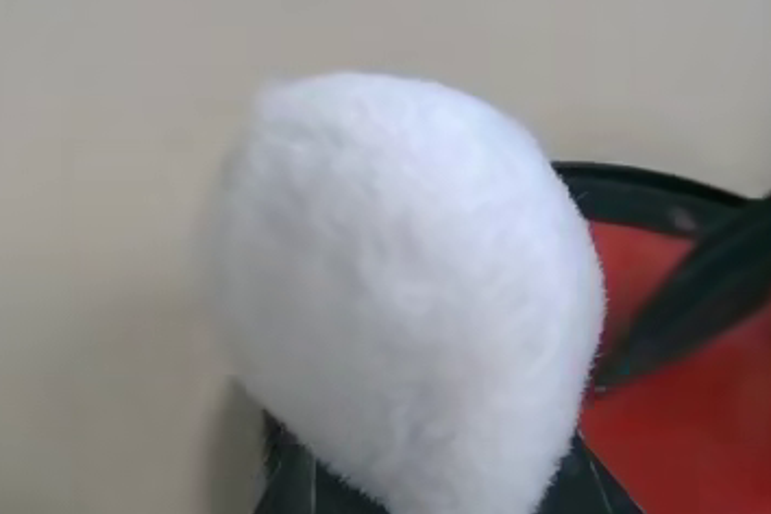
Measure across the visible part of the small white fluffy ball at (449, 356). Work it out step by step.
True span ≈ 2.9 cm
Opposite edges: (302, 441), (600, 270)
Span in pixels = √((600 - 302)² + (441 - 270)²) = 344 px
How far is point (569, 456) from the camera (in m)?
0.072
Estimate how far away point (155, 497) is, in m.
0.176
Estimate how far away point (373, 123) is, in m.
0.066
